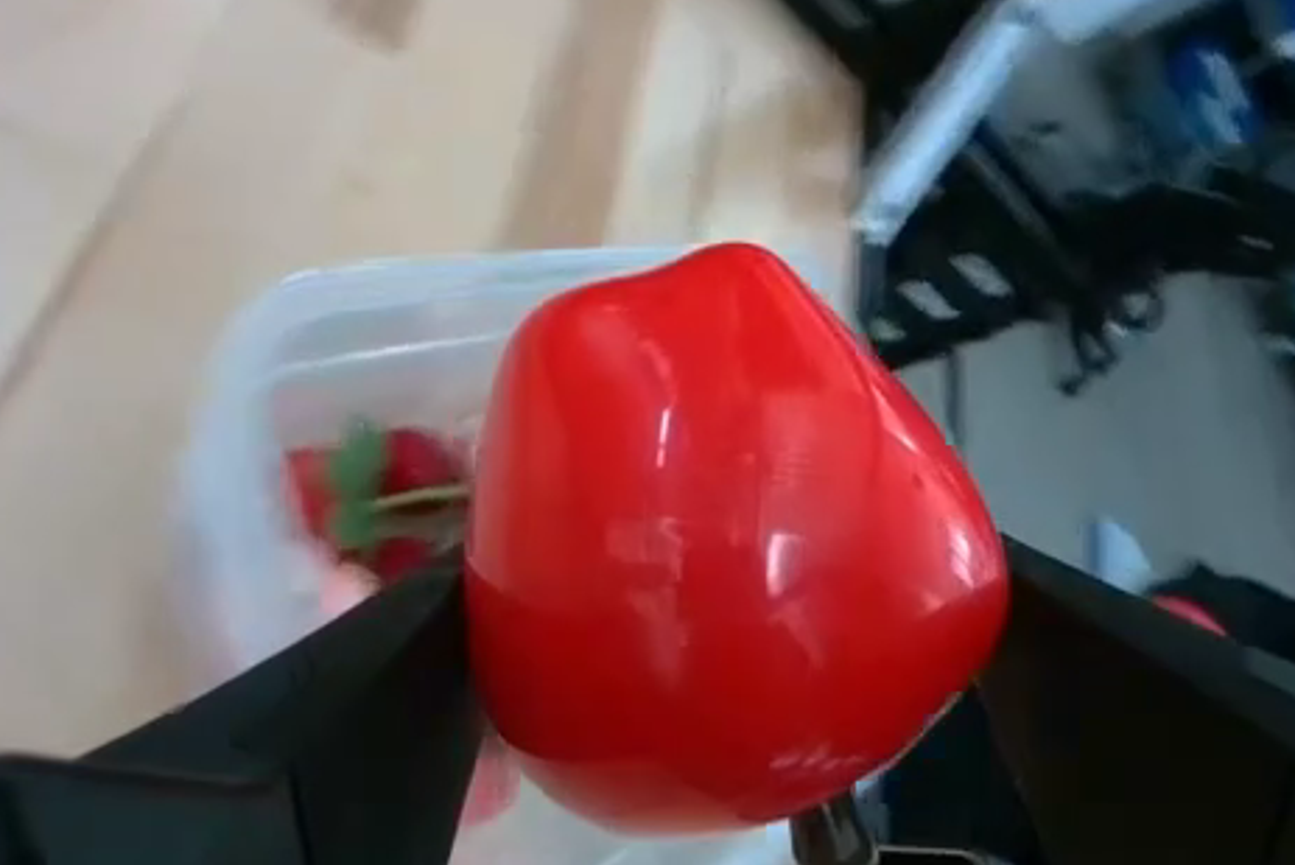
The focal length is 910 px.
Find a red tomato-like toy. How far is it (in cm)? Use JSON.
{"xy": [734, 555], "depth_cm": 7.6}
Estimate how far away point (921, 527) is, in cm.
7.9
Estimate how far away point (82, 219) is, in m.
0.203
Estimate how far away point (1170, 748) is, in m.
0.069
